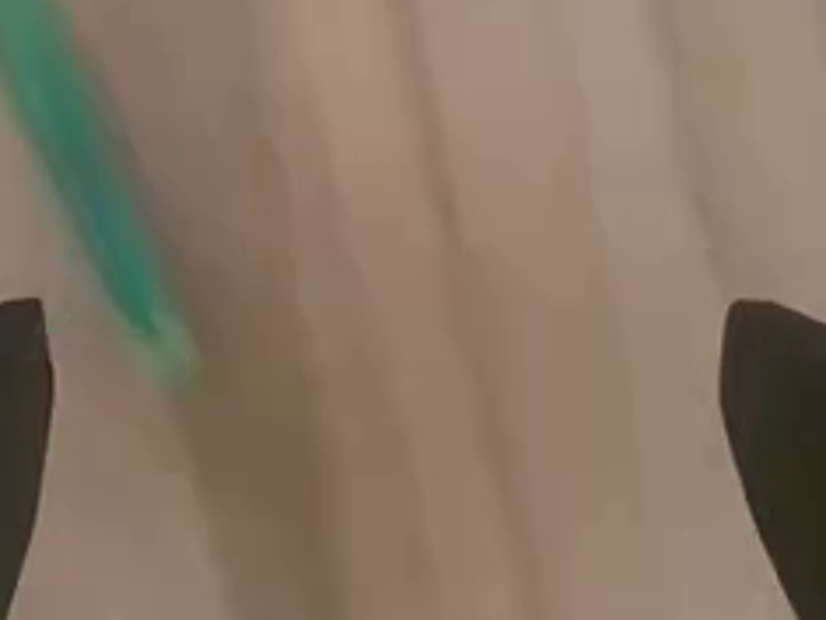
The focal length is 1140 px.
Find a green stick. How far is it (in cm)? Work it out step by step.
Location: (47, 113)
Endpoints: (18, 128), (98, 85)
Size in the image = √((98 - 18)² + (128 - 85)²) = 91 px
Physical size ≈ 1.4 cm
Depth = focal length · physical size / size in the image = 1140 · 1.4 / 91 = 17.5 cm
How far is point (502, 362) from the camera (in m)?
0.169
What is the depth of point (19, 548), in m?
0.095
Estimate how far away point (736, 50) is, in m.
0.170
